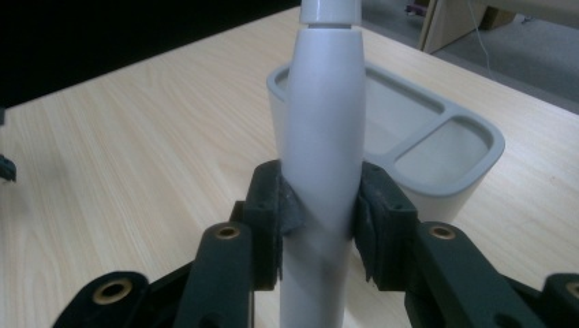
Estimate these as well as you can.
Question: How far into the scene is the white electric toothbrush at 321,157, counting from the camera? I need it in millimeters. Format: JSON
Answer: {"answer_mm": 84}

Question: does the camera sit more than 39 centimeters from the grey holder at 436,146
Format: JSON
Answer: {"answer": false}

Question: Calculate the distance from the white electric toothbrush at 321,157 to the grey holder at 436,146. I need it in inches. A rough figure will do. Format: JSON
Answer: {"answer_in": 5}

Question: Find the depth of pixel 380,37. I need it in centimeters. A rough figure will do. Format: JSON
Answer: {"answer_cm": 49}

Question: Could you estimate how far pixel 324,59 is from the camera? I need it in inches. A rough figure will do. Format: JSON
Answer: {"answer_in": 3}

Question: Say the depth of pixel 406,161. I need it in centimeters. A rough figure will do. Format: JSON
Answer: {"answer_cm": 17}

